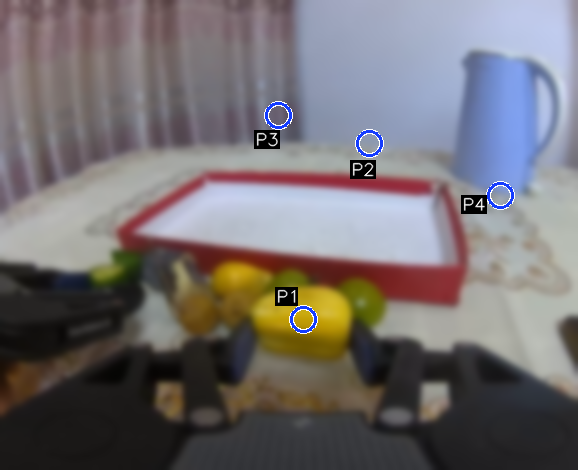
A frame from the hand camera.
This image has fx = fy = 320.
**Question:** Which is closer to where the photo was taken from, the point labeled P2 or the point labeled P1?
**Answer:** The point labeled P1

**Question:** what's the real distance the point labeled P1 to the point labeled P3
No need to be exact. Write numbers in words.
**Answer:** One hundred forty-four centimetres

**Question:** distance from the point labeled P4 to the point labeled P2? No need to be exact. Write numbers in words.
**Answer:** Ninety-three centimetres

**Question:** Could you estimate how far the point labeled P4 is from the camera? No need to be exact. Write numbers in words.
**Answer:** Forty-two centimetres

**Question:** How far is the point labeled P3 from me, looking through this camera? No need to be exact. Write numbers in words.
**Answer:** One hundred forty-five centimetres

